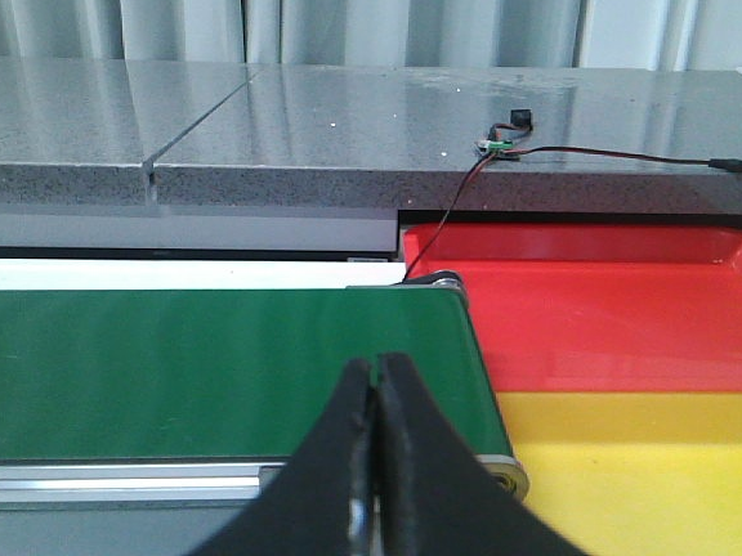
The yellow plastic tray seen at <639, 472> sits 0.297 m from the gripper's fingertips.
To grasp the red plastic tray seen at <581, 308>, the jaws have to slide right.
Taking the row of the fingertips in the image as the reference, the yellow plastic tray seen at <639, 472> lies below it.
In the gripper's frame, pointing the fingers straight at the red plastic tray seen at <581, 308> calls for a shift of 0.164 m right and 0.170 m down.
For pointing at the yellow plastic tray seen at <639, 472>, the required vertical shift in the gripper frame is down.
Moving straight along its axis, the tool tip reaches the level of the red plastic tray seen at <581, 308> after 0.369 m.
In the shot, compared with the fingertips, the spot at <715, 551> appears lower.
